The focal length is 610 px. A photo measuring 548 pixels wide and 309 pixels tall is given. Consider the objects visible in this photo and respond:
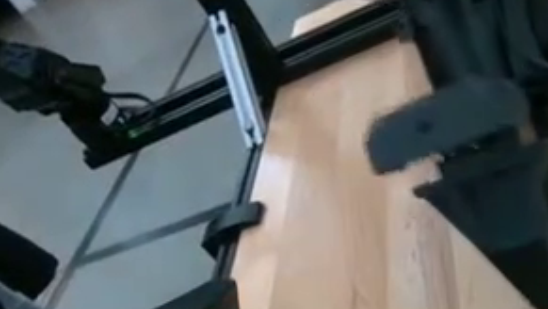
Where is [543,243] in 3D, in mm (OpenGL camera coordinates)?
(108, -36, -230)

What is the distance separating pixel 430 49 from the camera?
0.871 feet

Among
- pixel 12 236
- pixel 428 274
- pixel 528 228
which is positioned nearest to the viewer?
pixel 528 228

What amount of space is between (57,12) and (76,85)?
5379 millimetres

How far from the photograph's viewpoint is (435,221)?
41.0 cm

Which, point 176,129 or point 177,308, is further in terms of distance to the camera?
point 176,129

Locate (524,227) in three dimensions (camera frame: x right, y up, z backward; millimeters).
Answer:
(101, -29, -231)

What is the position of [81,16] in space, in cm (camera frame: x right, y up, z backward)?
(-161.9, 118.0, -566.4)

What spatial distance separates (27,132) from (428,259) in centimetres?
439.6

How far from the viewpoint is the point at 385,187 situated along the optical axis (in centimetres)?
47.3

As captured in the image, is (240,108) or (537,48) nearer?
(537,48)

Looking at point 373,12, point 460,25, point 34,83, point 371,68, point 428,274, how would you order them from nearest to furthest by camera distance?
point 460,25
point 428,274
point 371,68
point 373,12
point 34,83

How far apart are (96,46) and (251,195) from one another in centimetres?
436.8

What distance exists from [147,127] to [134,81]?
9.731ft

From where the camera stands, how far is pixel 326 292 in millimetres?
416

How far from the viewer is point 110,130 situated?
81.5cm

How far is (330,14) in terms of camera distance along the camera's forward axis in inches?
31.76

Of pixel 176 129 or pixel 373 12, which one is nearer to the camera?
pixel 373 12

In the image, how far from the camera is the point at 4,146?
447.0 cm

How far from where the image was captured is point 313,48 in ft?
2.335

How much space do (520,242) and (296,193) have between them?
31.2cm

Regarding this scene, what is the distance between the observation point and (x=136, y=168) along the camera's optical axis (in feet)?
10.155

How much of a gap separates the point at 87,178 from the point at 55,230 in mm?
386
